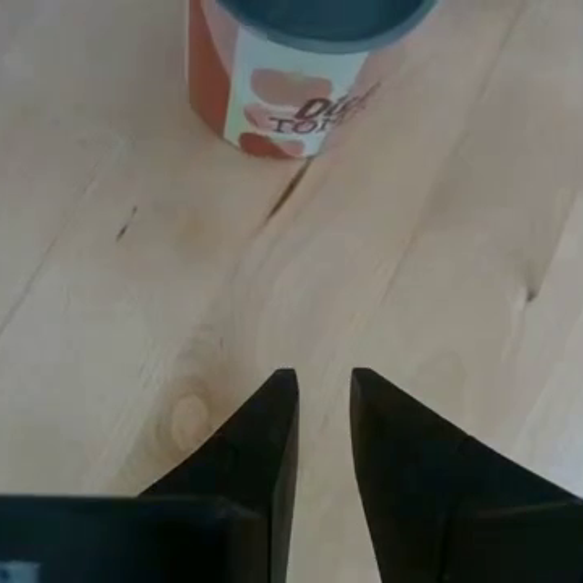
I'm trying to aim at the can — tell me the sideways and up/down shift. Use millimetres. 6 left, then 65 up
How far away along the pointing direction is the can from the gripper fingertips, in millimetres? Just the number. 33
